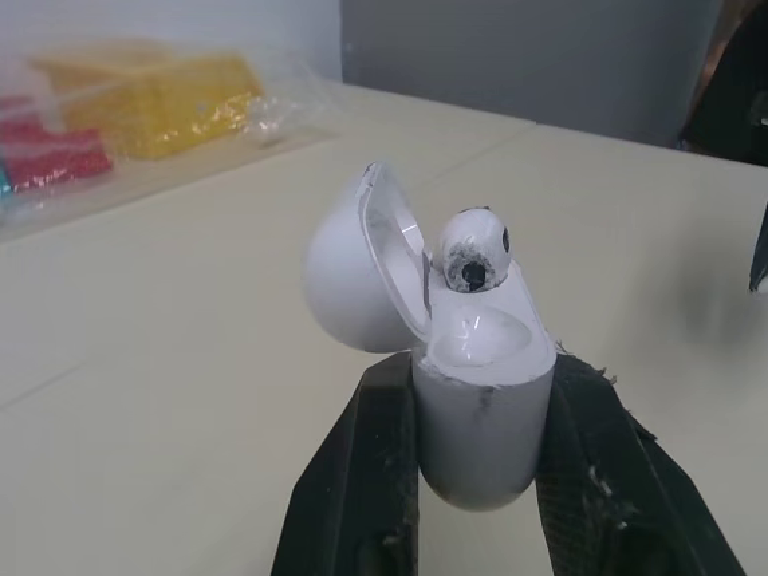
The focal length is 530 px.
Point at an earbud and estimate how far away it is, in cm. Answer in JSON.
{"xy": [475, 237], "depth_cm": 8.1}
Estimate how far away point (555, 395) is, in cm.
7.2
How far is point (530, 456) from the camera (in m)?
0.075
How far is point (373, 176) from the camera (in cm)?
8.2
